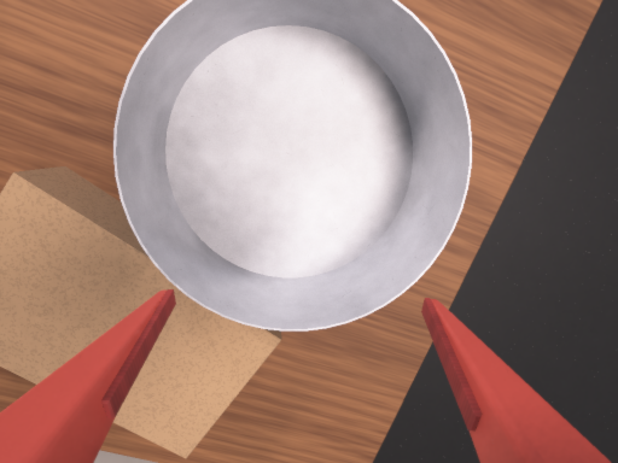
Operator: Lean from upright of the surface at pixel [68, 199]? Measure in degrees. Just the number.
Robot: 1
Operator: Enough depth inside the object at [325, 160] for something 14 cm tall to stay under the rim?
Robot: No
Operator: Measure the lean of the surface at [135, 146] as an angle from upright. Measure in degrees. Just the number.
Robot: 1
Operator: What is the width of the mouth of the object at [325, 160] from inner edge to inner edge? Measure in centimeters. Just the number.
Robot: 19
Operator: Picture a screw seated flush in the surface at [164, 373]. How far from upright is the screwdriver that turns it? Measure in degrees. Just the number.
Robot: 0
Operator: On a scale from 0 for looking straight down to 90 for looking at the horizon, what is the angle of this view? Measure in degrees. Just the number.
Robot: 15
